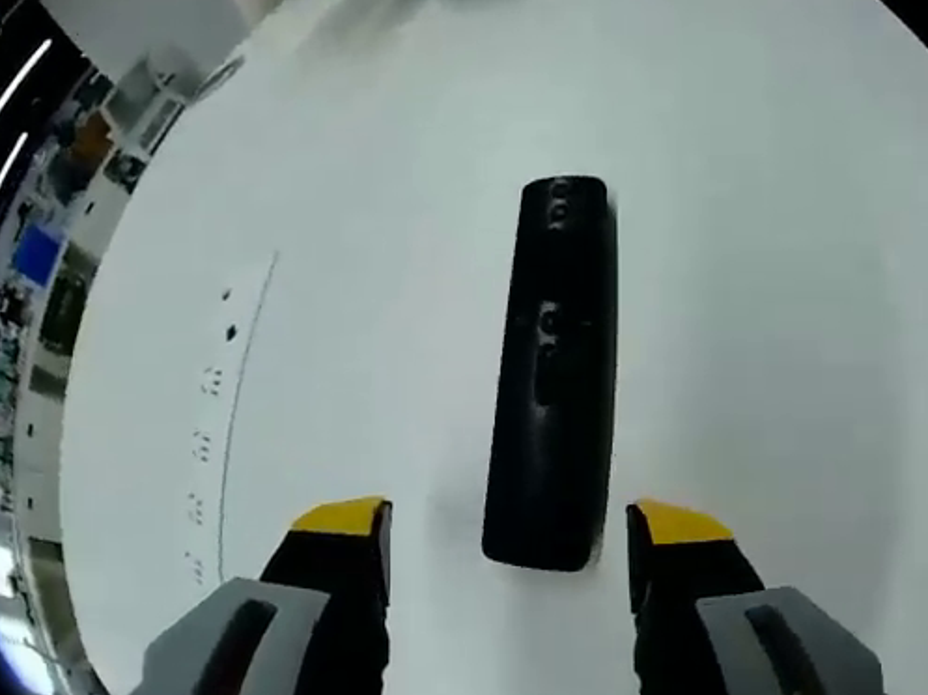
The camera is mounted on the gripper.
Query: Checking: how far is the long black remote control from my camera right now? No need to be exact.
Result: 13 centimeters
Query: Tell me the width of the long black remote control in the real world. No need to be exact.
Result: 4 centimeters
